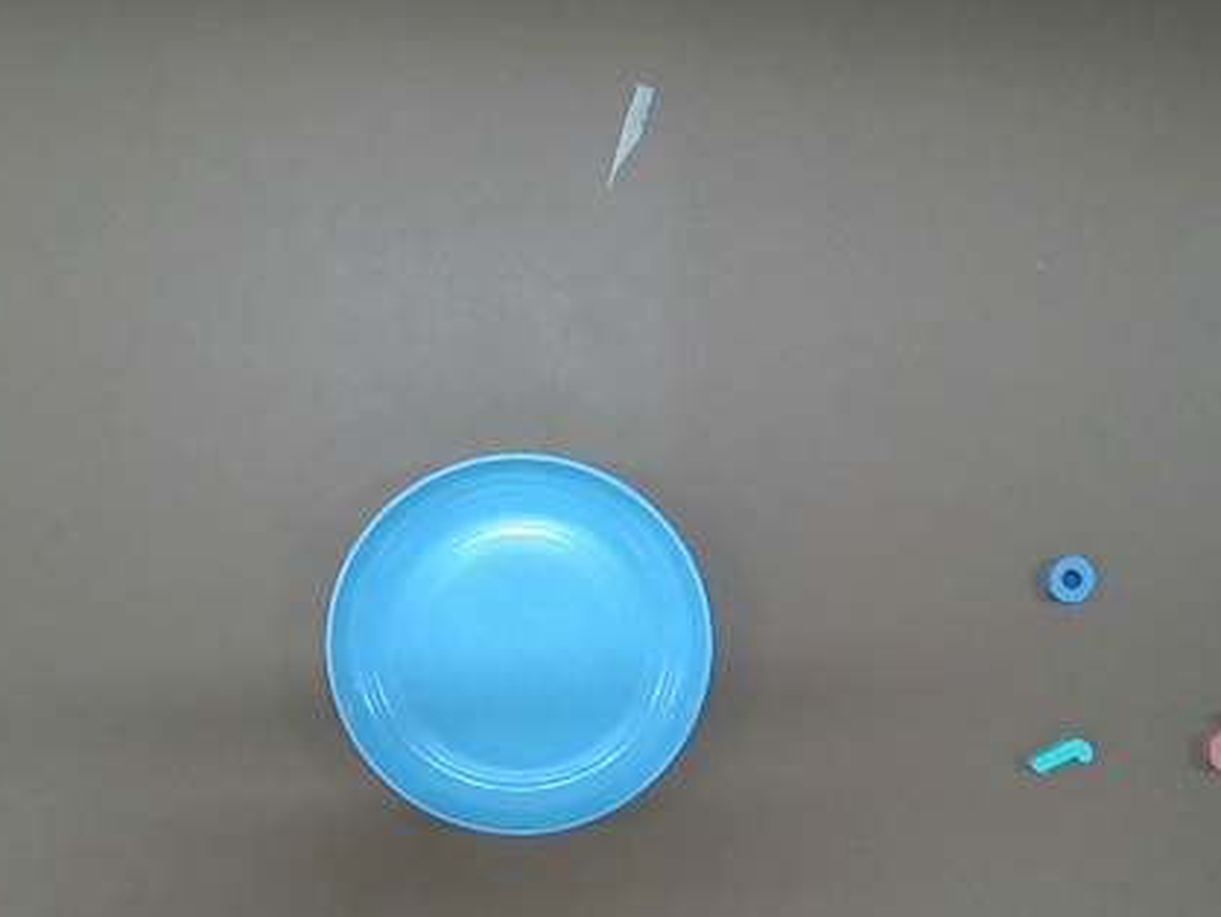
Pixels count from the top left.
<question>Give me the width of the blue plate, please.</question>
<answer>Around 19.6 cm</answer>
